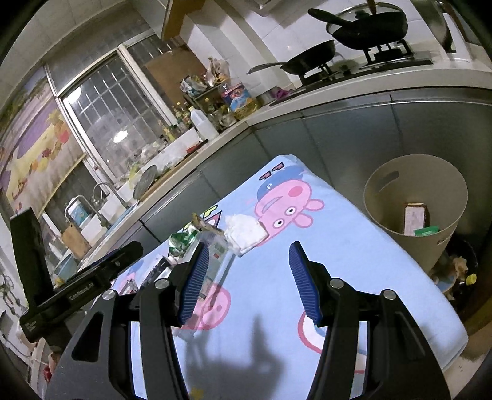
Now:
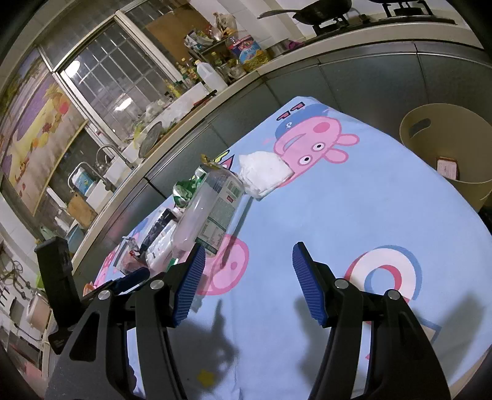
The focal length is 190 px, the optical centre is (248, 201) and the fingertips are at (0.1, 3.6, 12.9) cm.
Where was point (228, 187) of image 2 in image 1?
[214, 246]
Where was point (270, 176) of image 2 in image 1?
[249, 236]
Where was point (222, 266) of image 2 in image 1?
[210, 308]
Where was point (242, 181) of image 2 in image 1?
[226, 240]
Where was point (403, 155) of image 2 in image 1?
[358, 221]
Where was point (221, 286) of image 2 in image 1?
[209, 323]
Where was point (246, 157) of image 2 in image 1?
[230, 218]
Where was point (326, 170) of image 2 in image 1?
[294, 233]
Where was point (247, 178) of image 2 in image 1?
[231, 237]
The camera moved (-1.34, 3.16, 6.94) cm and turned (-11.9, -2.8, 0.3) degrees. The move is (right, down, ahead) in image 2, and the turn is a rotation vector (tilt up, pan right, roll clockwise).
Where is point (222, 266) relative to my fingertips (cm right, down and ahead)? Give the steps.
In image 1: (210, 308)
Lens distortion: too large to triangulate
Estimated depth ≈ 24.6 cm
Right of the camera ≈ -3.4 cm
Down from the camera ≈ 8.9 cm
From the fingertips = (right, down, depth) - fingertips = (-3.4, 8.9, 24.6) - (0.1, 3.6, 12.9) = (-3.5, 5.3, 11.7) cm
Would closing now pinch that exact spot? no
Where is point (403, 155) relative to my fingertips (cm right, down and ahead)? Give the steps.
In image 1: (358, 221)
Lens distortion: too large to triangulate
Estimated depth ≈ 16.4 cm
Right of the camera ≈ 18.5 cm
Down from the camera ≈ -5.4 cm
From the fingertips = (right, down, depth) - fingertips = (18.5, -5.4, 16.4) - (0.1, 3.6, 12.9) = (18.4, -9.0, 3.5) cm
Would closing now pinch that exact spot? no
